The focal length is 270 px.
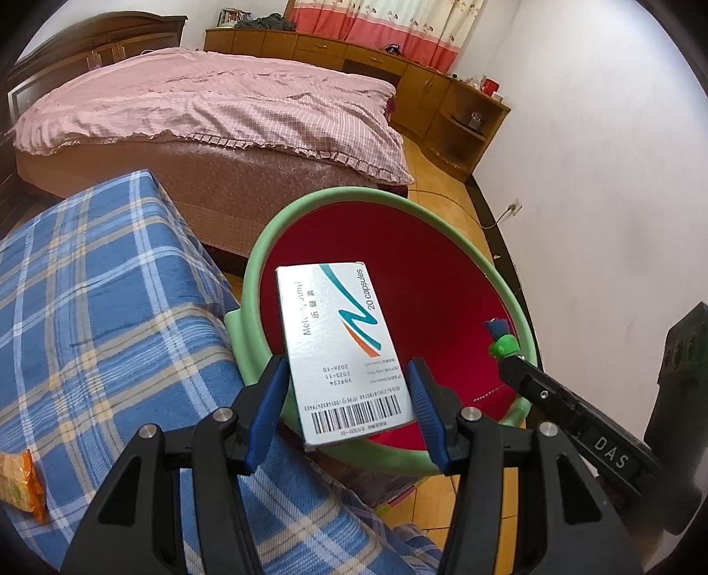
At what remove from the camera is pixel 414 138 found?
2.337 metres

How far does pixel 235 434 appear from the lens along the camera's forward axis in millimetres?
69

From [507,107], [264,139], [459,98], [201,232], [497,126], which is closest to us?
[264,139]

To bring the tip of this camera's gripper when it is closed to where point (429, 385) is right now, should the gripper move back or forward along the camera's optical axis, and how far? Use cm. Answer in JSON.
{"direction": "back", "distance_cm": 3.6}

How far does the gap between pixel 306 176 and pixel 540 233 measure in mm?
1159

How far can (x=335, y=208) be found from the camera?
0.239m

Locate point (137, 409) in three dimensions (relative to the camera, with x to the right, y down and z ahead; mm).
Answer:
(-124, 68, 110)

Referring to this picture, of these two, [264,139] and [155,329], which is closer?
[155,329]

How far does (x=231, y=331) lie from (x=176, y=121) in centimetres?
69.1

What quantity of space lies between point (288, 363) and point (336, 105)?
0.756m

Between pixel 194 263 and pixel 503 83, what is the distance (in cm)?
268.3

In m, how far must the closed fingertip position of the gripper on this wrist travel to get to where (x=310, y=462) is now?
0.071

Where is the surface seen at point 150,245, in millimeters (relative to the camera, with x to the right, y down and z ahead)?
(-168, -40, 180)

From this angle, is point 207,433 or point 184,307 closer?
point 207,433

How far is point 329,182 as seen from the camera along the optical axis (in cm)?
56.5

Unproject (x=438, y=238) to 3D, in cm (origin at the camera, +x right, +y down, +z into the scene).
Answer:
(9.4, -5.8, 27.8)

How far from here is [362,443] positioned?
12.0cm

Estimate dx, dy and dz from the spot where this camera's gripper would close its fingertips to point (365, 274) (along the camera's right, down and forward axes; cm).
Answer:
(0.8, -4.4, 1.5)

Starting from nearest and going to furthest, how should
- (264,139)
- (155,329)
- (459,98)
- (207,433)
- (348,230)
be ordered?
(207,433) → (155,329) → (348,230) → (264,139) → (459,98)

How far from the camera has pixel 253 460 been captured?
0.209 ft

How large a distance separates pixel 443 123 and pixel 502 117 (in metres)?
0.569

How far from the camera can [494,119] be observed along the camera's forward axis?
1642 mm

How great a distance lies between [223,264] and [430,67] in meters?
2.646

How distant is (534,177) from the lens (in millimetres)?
1181

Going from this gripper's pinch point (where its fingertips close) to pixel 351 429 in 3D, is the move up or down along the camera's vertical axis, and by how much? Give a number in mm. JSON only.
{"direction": "down", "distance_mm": 19}

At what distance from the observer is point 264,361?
0.137 m

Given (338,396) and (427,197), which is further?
(427,197)
